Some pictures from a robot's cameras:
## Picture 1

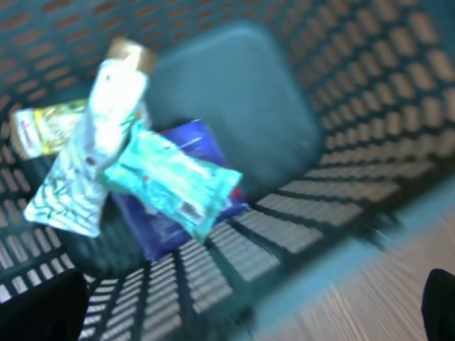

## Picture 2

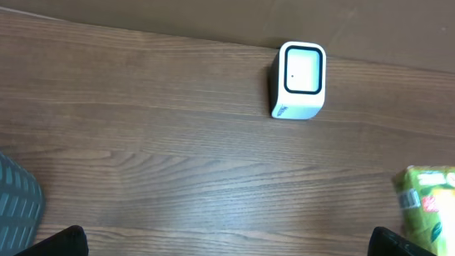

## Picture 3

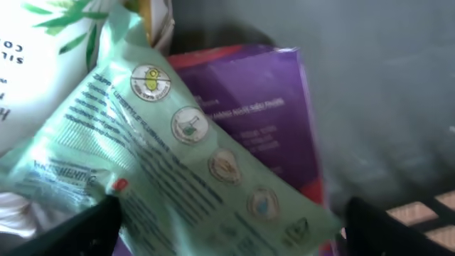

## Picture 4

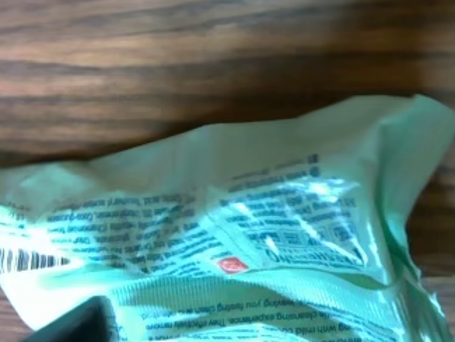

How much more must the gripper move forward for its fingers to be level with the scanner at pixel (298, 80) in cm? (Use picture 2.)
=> Approximately 41.4 cm
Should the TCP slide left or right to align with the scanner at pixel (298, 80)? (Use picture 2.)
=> Right
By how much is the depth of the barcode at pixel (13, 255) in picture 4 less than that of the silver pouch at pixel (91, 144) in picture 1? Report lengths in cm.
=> 20.8 cm
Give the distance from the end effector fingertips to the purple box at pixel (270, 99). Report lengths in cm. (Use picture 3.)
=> Approximately 4.9 cm
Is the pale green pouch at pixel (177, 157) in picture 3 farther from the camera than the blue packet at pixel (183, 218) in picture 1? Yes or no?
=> No
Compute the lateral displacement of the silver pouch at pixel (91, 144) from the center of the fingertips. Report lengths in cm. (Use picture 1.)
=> Left: 16.1 cm
